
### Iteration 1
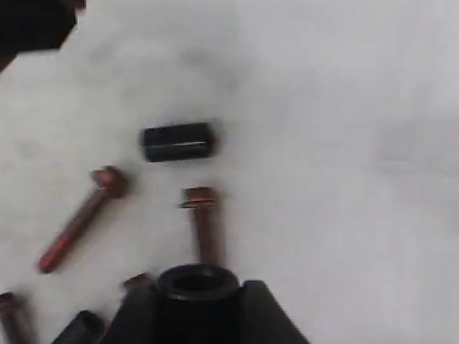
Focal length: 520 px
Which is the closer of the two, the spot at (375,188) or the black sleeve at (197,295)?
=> Closer: the black sleeve at (197,295)
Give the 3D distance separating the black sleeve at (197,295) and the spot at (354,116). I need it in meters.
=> The distance is about 0.158m.

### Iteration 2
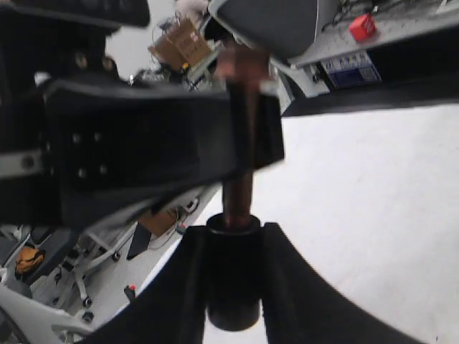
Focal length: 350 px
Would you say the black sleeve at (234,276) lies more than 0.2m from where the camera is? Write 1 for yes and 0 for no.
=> 0
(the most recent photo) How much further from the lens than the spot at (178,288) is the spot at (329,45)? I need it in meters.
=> The spot at (329,45) is farther by 0.636m.
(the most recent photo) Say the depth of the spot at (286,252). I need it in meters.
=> The depth is 0.100m.

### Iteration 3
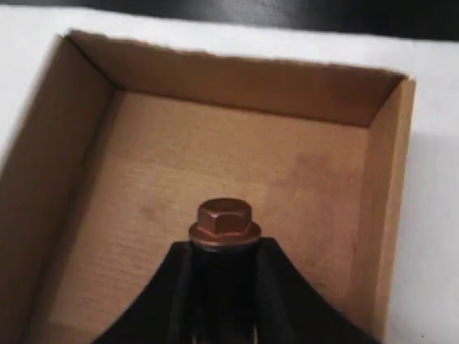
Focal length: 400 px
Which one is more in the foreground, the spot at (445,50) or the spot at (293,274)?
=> The spot at (293,274) sits closer.
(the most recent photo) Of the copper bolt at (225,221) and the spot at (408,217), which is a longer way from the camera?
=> It would be the spot at (408,217).
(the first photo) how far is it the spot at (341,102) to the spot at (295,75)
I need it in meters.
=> The distance is about 0.025m.
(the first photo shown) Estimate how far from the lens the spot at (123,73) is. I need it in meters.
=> Looks like 0.264m.
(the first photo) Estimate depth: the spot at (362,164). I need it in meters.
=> The spot at (362,164) sits about 0.236m away.
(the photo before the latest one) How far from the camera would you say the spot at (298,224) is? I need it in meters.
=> About 0.481m from the camera.
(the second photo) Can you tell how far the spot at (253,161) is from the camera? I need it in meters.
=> 0.105m.
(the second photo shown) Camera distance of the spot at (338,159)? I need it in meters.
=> Around 0.535m.
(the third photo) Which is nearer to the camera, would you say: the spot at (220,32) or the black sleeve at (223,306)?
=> The black sleeve at (223,306) is nearer the lens.
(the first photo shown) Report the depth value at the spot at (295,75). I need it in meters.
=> 0.245m.
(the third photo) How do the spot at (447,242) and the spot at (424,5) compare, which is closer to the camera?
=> The spot at (447,242) is in front.
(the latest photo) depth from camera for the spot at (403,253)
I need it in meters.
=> Roughly 0.176m.
